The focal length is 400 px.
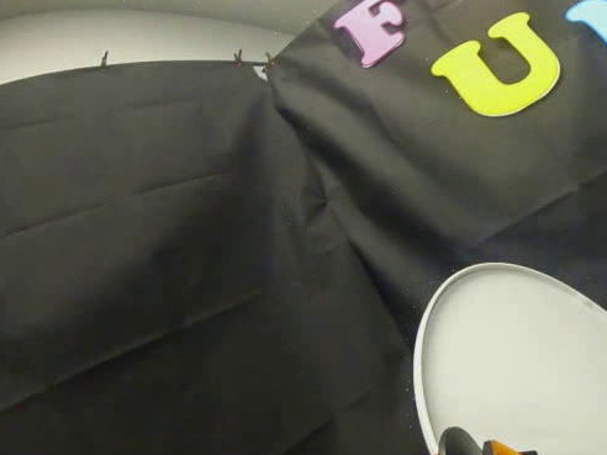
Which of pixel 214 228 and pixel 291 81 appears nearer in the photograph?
pixel 214 228

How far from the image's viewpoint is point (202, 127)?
3.918ft

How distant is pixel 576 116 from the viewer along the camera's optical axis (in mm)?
742

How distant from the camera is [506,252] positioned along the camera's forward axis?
0.871 meters

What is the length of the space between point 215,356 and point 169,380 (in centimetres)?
12.5

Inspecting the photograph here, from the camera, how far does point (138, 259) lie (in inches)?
34.94

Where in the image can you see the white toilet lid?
[558, 387]

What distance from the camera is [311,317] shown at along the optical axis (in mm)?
995

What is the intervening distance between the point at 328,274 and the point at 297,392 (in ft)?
1.218

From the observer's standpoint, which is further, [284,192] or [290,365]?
[284,192]

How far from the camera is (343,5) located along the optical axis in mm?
1208

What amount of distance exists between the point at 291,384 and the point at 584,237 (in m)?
0.781

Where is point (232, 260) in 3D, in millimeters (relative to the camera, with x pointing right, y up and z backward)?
(-179, -86, -995)

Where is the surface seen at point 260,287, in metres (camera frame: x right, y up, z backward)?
(-0.109, -0.162, -0.987)

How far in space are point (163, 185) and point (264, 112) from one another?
49.2 cm

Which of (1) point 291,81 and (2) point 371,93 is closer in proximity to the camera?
(2) point 371,93

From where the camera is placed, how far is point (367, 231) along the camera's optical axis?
112.8cm

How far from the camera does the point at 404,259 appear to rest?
105.8 centimetres
